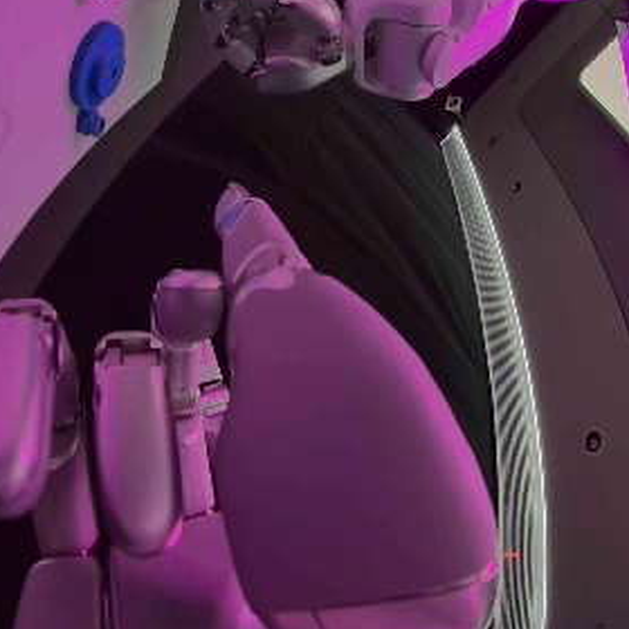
I wonder if the gear located at x=97, y=64 is further away from the camera than the spot at pixel x=284, y=138.
(A) No (B) Yes
A
If you stretched a string from the spot at pixel x=165, y=104 straight to the gear located at x=97, y=64, how long would it be?
(A) 0.5 m (B) 0.1 m (C) 0.3 m
C
From where the camera sits, does the spot at pixel x=165, y=104 lie nearer than the spot at pixel x=508, y=189?
(A) Yes (B) No
A
How far is the spot at pixel x=479, y=212 from where the picture was taken?
(A) 0.5 m (B) 2.2 m (C) 0.3 m (D) 1.1 m
B
